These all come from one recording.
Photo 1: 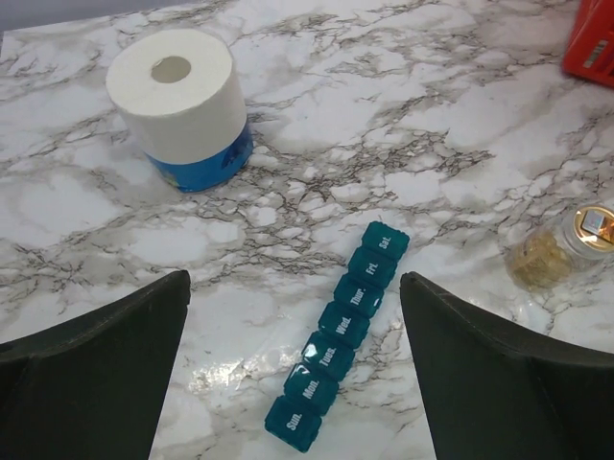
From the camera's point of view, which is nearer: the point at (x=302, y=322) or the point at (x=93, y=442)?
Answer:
point at (x=93, y=442)
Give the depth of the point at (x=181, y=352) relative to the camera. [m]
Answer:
0.331
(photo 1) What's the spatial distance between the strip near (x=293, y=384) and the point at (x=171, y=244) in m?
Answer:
0.180
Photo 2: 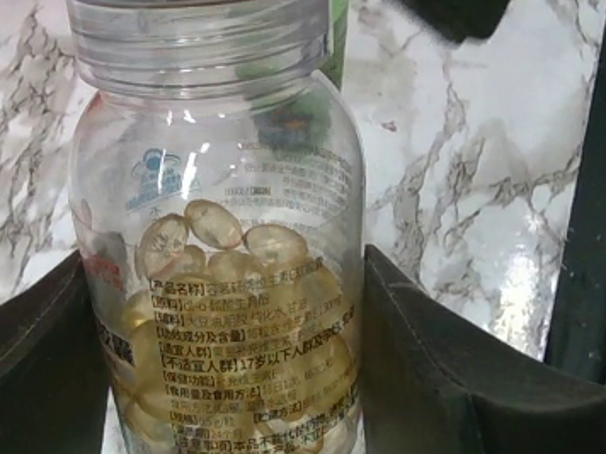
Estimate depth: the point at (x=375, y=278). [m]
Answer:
0.122
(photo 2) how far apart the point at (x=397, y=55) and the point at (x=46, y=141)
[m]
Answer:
0.220
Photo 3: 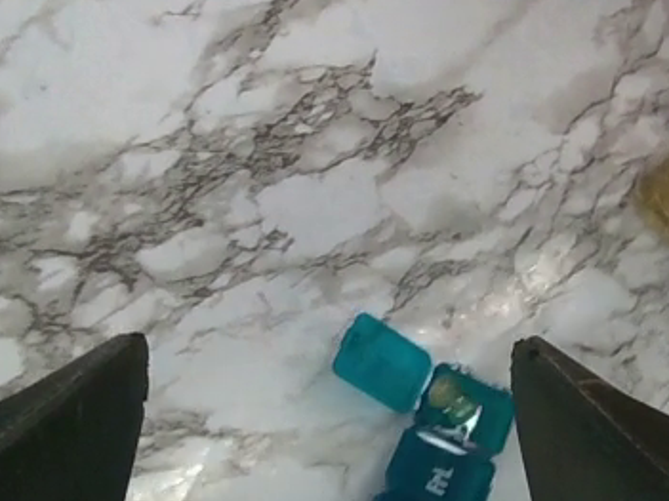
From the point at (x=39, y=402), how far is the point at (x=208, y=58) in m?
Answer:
0.291
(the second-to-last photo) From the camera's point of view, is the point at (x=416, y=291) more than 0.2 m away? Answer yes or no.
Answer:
no
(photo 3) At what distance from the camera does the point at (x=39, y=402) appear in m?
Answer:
0.106
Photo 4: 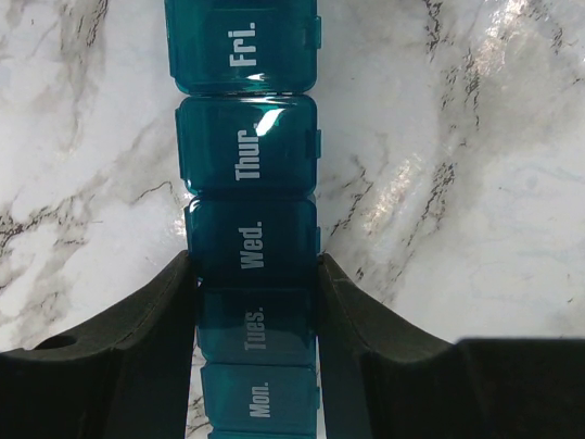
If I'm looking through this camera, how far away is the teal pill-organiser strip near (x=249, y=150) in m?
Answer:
0.118
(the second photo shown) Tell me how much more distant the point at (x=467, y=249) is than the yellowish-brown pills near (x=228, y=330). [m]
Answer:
0.264
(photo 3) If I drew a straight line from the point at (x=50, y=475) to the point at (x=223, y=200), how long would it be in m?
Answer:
0.251
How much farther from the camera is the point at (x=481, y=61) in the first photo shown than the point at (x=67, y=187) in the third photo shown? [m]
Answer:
0.116
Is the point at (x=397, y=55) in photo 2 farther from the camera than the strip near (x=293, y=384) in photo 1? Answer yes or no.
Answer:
yes
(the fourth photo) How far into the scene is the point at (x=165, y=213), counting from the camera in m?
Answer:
0.151
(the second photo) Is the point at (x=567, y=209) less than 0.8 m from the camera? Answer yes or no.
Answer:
yes
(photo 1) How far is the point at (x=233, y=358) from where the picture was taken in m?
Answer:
0.328
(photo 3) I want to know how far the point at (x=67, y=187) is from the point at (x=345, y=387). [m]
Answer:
0.157
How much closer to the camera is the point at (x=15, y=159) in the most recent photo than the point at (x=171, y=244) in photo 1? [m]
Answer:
0.225
